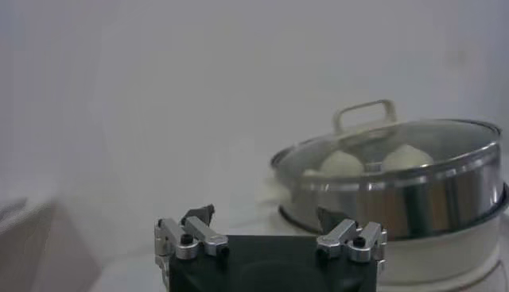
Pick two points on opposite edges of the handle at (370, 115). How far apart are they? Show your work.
Physical span ≈ 17.9 cm
Opposite edges: (332, 123), (394, 110)
Span in the image = √((394 - 332)² + (123 - 110)²) = 63 px
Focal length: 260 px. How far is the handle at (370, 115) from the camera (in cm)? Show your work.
Depth = focal length · physical span / span in the image = 260 · 17.9 / 63 = 73.9 cm
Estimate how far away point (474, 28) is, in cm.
70.8
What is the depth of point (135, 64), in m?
0.622
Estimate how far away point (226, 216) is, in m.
0.697
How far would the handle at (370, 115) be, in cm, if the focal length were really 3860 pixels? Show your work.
Depth = focal length · physical span / span in the image = 3860 · 17.9 / 63 = 1096.7 cm
